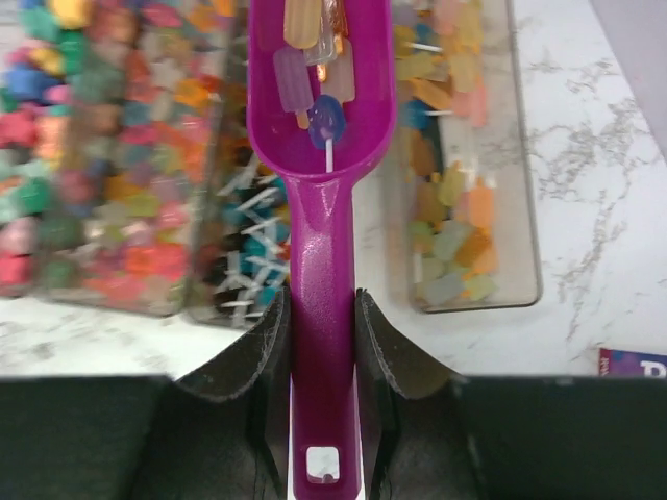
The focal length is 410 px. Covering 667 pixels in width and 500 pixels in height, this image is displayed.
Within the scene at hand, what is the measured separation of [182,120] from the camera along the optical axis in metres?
0.277

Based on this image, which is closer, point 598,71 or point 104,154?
point 104,154

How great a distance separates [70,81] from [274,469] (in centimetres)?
29.4

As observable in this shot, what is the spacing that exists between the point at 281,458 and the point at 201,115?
0.804ft

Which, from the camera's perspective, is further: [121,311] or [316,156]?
[121,311]

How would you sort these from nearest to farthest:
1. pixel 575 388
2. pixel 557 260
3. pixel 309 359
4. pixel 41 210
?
pixel 575 388 → pixel 309 359 → pixel 41 210 → pixel 557 260

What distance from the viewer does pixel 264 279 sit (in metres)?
0.268

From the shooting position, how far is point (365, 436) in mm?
109

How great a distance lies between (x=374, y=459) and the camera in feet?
0.281

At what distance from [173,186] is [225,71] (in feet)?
0.297

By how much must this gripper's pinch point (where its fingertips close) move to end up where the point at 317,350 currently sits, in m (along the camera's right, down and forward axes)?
(-0.003, 0.012, -0.016)

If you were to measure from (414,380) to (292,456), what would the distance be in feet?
0.240

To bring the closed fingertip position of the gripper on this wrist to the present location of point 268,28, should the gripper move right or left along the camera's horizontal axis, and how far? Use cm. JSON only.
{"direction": "left", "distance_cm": 2.4}

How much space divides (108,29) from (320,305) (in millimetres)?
267

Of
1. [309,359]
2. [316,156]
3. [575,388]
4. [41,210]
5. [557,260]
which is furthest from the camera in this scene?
[557,260]

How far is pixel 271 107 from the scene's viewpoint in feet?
0.551

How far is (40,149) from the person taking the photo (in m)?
0.266

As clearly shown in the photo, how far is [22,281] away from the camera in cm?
26.0

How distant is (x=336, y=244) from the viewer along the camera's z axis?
5.53 inches

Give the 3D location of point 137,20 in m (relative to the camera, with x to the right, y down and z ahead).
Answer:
(-0.135, -0.160, 0.280)

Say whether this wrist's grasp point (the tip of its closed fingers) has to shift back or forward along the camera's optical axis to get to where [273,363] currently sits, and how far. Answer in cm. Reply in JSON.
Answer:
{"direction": "back", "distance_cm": 6.3}

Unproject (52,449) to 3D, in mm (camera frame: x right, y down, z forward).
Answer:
(-21, 15, 30)

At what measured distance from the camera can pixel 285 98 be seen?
0.166 m

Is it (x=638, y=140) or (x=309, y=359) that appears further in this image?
(x=638, y=140)

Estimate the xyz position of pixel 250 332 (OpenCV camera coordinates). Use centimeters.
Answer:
(-2.1, 2.1, 10.6)

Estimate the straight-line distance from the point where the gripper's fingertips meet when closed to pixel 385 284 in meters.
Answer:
0.147

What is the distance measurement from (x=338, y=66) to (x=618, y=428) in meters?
0.167
